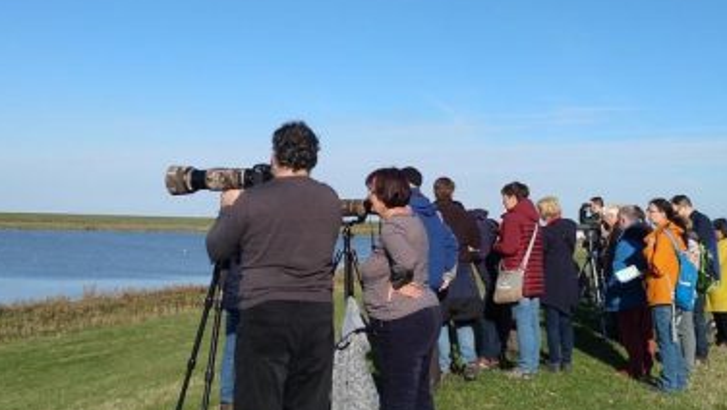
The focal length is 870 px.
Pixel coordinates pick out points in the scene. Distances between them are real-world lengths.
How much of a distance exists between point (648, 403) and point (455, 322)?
7.04 ft

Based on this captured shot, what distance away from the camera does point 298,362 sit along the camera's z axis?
469cm

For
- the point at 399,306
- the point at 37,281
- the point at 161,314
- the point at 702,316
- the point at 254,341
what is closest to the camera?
the point at 254,341

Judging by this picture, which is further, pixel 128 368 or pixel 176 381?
pixel 128 368

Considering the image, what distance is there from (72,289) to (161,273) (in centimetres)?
1657

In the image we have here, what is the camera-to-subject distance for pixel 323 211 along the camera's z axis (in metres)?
4.72

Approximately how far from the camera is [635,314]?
33.8 feet

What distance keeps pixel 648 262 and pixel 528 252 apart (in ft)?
4.20

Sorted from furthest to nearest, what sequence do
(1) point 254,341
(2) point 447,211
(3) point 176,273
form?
(3) point 176,273 > (2) point 447,211 > (1) point 254,341

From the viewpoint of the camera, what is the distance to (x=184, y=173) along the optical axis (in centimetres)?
504

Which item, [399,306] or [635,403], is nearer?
[399,306]

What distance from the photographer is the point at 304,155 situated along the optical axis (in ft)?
15.7

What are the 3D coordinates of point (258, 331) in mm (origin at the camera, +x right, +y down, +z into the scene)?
(-546, 657, 4562)

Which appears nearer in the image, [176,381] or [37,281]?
[176,381]

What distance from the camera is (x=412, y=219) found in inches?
228

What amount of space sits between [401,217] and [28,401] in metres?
11.5

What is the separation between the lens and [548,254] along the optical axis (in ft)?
33.7

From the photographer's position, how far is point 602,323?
1317cm

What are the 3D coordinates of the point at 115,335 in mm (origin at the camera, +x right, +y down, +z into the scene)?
(-6725, 3532, 23930)

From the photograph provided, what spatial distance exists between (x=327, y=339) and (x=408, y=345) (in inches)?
43.2

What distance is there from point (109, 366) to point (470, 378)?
11566 mm

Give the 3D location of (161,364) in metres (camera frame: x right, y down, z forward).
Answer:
(-4.13, 3.26, 18.06)

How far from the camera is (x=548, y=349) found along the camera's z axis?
11191 millimetres
